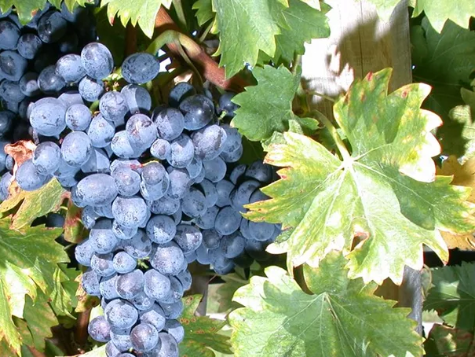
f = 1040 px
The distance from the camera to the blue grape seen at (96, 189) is 492 mm.
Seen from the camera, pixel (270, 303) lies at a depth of 526 mm.
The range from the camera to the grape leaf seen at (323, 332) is 526 mm.
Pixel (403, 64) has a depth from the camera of 534 mm.
